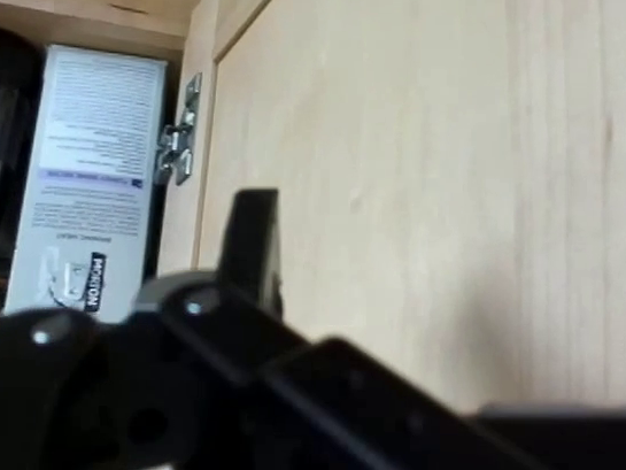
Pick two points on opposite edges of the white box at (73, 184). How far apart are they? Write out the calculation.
True span ≈ 7.1 cm
Edges: (27, 178), (150, 196)
Span in the image = sqrt((150 - 27)^2 + (196 - 178)^2) = 124 px
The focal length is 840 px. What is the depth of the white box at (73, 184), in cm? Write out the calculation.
Distance from the camera = focal length * true span / span in the image = 840 * 7.1 / 124 = 48.1 cm
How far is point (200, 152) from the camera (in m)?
0.420
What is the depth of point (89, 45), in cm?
52.2
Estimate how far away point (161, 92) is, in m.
0.530
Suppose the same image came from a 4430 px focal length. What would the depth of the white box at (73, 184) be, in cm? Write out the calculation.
Distance from the camera = focal length * true span / span in the image = 4430 * 7.1 / 124 = 253.7 cm
